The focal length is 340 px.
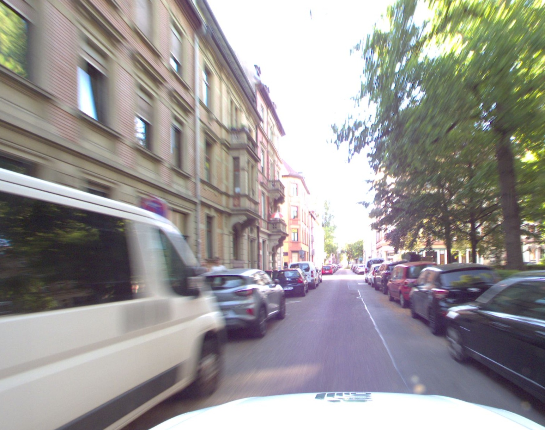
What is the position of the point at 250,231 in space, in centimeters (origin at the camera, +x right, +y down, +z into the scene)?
(-132, 113, 2397)

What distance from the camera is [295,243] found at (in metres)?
49.9

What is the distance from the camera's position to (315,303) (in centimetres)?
1330

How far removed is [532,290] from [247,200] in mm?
17309

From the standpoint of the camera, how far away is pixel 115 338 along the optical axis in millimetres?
2764

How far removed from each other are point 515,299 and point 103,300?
13.0 ft

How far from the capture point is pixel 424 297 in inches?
295

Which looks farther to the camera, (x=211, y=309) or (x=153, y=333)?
(x=211, y=309)

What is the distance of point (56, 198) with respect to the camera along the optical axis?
8.38 feet

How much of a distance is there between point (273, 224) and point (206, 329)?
84.7ft

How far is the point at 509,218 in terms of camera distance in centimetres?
1301

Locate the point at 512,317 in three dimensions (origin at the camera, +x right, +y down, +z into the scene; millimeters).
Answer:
(2578, 1063, 3175)

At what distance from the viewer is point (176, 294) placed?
11.9ft

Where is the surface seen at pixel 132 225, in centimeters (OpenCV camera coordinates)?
(-115, 11, 322)

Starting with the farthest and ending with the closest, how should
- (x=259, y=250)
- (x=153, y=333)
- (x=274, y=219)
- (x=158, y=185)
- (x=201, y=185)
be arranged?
(x=274, y=219) > (x=259, y=250) > (x=201, y=185) > (x=158, y=185) > (x=153, y=333)

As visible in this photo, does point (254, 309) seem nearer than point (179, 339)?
No

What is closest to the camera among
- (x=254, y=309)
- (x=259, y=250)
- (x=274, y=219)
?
(x=254, y=309)

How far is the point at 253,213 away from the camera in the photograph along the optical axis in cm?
2063

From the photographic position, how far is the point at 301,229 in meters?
50.9

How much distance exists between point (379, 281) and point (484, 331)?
1469cm

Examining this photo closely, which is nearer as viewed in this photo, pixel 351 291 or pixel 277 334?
pixel 277 334

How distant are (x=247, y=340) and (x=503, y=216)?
488 inches

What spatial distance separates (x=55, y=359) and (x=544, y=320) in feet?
12.7
